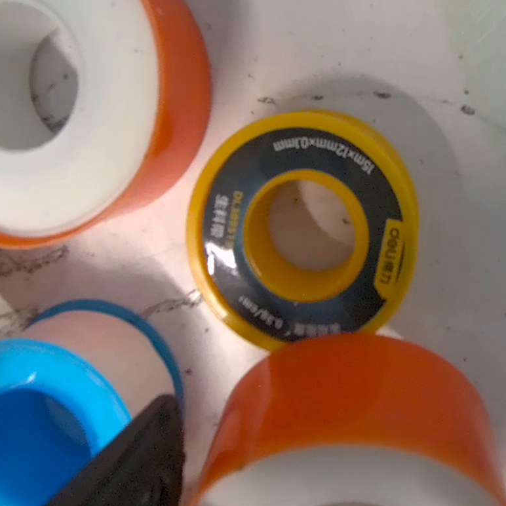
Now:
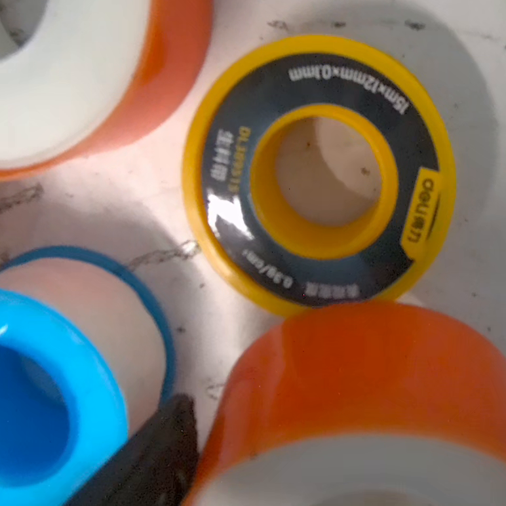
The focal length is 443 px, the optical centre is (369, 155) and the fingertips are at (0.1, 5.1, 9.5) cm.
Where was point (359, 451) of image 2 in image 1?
[335, 465]
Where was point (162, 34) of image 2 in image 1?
[169, 118]
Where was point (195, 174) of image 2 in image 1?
[197, 233]
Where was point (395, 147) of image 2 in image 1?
[364, 203]
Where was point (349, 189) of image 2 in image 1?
[332, 238]
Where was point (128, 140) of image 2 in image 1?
[142, 204]
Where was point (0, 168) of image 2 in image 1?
[35, 236]
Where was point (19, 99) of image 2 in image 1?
[53, 177]
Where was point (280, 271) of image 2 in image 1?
[271, 313]
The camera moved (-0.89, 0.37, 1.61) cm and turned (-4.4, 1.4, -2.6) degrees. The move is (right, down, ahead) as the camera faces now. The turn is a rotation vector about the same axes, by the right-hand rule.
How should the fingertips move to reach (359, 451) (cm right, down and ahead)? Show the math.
Match in image 1: (335, 465)
Lens distortion: small
Without the rotation = (335, 465) rotated by (4.4, -1.4, 2.6) degrees = (313, 416)
Parallax in x = 313 − 359 = -46 px
Pixels from centre = 313 − 369 = -56 px
Depth = (focal length × move right − pixels from centre × move ahead) / parallax = (443 × (-0.89) − (-56) × 1.61) / (-46) = (-394.27 − (-90.16)) / (-46) = -304.11 / (-46) = 6.6 cm
Right of the camera ≈ -0.2 cm
Down from the camera ≈ 4.1 cm
From the fingertips = (right, down, depth) − fingertips = (-0.2, 4.1, 6.6) − (0.1, 5.1, 9.5) = (-0.3, -1.0, -2.9) cm
Would the fingertips close on that exact spot? no
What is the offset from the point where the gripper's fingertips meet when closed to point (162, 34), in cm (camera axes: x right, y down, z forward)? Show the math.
Match in image 1: (169, 118)
Lens distortion: small, but non-square pixels can throw off triangulation
Estimated depth ≈ 8.5 cm
Right of the camera = (x − centre x) × depth / focal length = (162 − 369) × 8.5 / 443 = -4.0 cm
Down from the camera = (y − centre y) × depth / focal length = (34 − 155) × 8.5 / 443 = -2.3 cm
From the fingertips = (right, down, depth) − fingertips = (-4.0, -2.3, 8.5) − (0.1, 5.1, 9.5) = (-4.1, -7.4, -1.0) cm
Would the fingertips close on that exact spot? no
